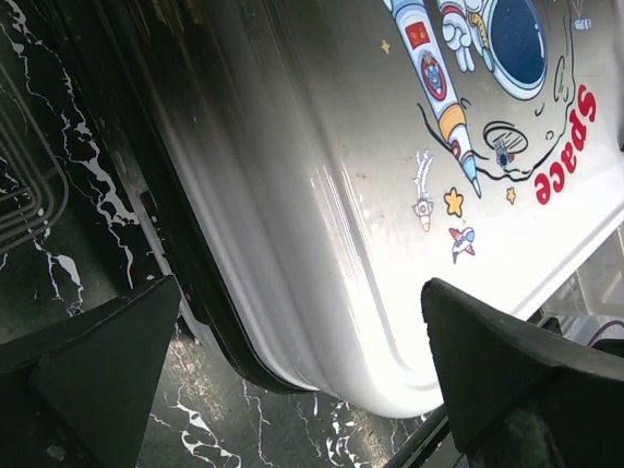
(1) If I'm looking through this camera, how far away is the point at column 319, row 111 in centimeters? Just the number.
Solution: 17.8
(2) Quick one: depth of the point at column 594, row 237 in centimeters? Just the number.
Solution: 32.2
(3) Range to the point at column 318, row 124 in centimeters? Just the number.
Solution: 17.8
